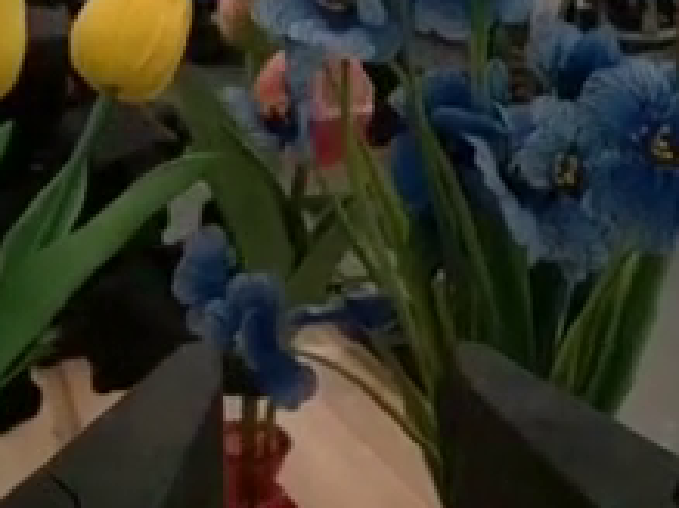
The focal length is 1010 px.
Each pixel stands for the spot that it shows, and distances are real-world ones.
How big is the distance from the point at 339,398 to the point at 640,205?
523 mm

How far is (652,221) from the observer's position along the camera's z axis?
0.614 feet

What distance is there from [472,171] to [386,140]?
21mm

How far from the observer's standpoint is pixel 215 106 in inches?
10.75

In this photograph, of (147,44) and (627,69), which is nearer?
(627,69)

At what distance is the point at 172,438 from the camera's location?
7.9 cm

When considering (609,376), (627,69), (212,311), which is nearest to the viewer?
(627,69)

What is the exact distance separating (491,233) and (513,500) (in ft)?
0.427

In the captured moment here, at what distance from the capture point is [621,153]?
0.188 meters

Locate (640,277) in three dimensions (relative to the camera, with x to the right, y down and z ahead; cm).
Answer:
(6.6, 0.5, 23.0)

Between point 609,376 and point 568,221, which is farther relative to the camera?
point 609,376

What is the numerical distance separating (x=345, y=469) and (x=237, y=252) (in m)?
0.357

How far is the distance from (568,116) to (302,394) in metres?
0.109

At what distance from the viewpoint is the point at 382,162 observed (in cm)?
22.0

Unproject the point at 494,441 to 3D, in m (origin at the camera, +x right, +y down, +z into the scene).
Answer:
(0.014, 0.017, 0.092)

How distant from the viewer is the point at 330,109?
0.221 meters

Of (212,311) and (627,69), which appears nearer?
(627,69)

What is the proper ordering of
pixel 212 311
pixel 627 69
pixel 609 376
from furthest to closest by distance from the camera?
pixel 212 311, pixel 609 376, pixel 627 69

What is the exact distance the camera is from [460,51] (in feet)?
0.654

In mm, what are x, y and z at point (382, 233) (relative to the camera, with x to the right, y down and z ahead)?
(9, -5, 229)

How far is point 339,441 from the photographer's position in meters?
0.644

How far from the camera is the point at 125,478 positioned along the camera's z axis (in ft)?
0.234

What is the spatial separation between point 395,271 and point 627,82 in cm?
7.0
